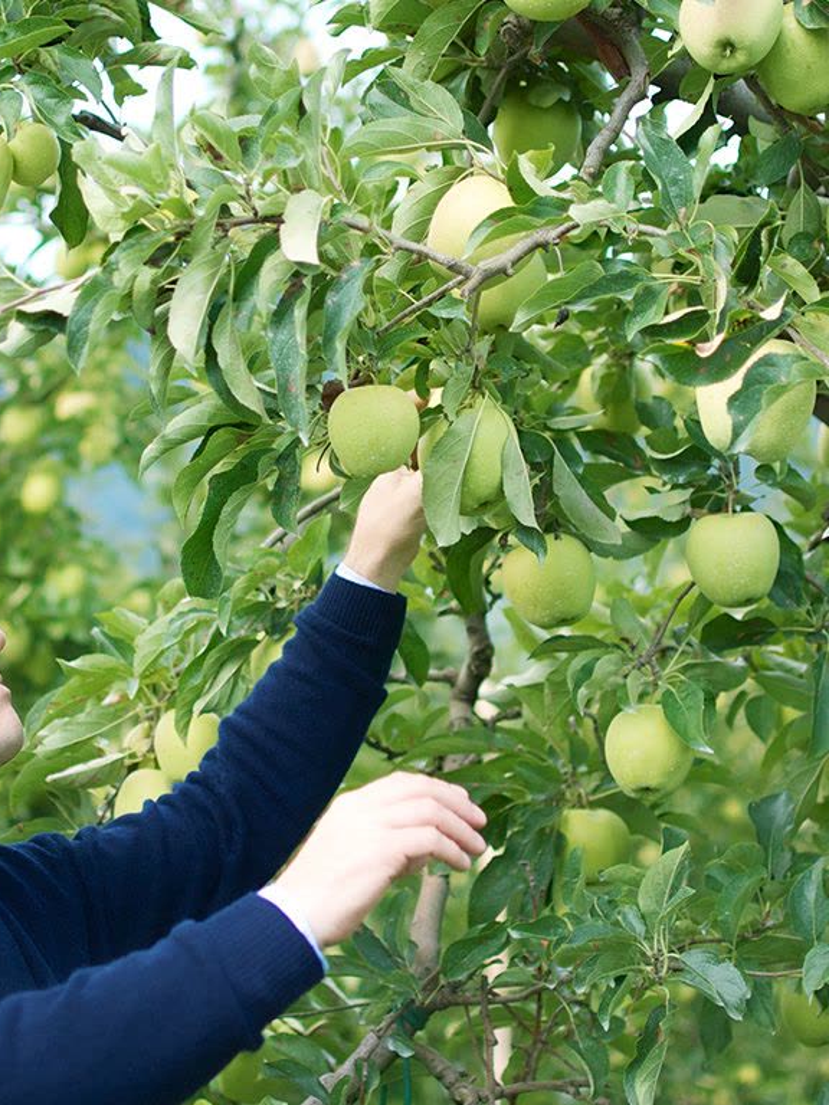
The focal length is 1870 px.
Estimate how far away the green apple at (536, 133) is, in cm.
169.5
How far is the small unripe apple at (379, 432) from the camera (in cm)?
137.2
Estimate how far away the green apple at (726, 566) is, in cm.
155.3
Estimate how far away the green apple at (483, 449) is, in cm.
139.2
